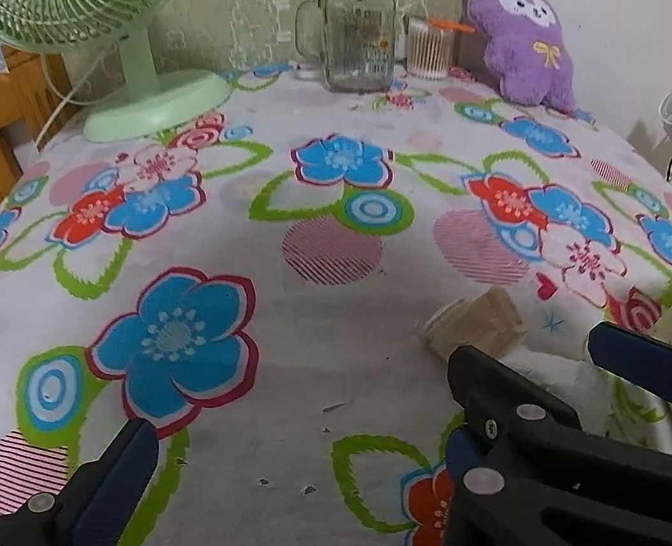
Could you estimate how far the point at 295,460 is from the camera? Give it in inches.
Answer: 5.2 in
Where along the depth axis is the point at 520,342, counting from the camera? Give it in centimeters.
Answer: 14.6 cm
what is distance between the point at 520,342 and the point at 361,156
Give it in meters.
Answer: 0.188 m
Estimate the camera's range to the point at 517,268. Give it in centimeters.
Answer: 20.5 cm
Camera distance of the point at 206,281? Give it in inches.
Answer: 7.6 in
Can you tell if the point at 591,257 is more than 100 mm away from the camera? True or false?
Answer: true
